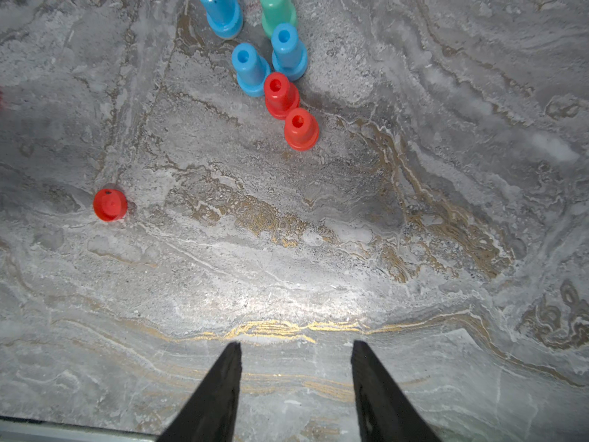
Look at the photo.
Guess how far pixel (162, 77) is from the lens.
8.1 inches
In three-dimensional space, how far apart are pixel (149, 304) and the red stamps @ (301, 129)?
7.6 inches
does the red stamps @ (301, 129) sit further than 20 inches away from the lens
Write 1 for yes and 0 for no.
0
